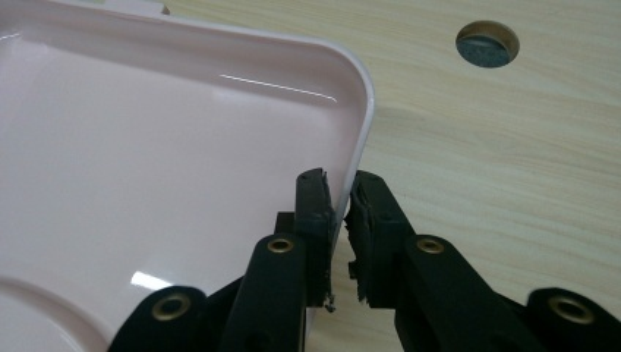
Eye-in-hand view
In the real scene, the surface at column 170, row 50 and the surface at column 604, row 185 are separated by 29 cm, point to point.
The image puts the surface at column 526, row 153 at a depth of 23 cm.
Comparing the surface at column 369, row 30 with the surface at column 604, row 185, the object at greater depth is the surface at column 369, row 30.
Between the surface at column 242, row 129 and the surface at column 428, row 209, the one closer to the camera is the surface at column 242, row 129.
